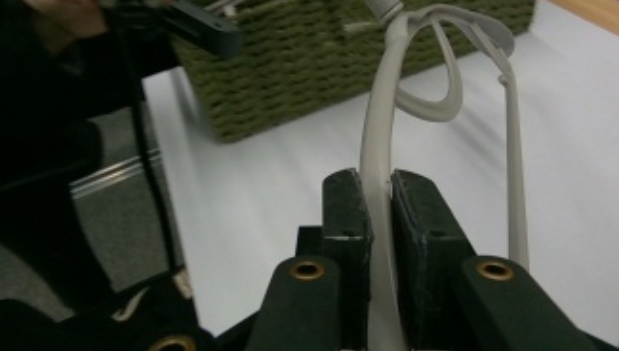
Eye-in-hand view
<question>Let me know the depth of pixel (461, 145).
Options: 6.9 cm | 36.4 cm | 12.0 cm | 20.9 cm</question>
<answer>36.4 cm</answer>
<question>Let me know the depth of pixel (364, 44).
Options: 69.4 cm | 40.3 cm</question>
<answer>40.3 cm</answer>
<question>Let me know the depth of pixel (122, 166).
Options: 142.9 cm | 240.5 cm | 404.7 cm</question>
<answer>142.9 cm</answer>
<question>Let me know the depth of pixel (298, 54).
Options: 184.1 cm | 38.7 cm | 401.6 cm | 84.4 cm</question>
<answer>38.7 cm</answer>
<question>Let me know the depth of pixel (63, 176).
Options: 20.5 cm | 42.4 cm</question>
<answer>42.4 cm</answer>
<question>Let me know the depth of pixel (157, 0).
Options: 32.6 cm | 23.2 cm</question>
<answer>23.2 cm</answer>
